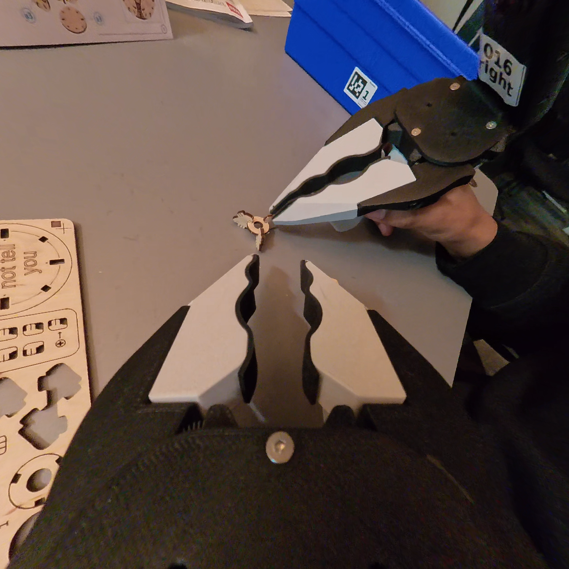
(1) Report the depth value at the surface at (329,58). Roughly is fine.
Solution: roughly 0.32 metres
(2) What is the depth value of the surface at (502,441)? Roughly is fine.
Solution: roughly 0.18 metres
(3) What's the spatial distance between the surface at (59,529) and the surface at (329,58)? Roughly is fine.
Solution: roughly 0.46 metres
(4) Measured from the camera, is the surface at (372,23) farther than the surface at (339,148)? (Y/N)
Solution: Y
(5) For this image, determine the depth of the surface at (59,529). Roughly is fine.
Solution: roughly 0.04 metres
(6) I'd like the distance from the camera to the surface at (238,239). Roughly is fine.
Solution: roughly 0.19 metres
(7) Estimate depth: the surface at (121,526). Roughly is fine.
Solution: roughly 0.04 metres
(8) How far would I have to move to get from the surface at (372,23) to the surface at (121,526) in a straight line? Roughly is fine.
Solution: roughly 0.43 metres
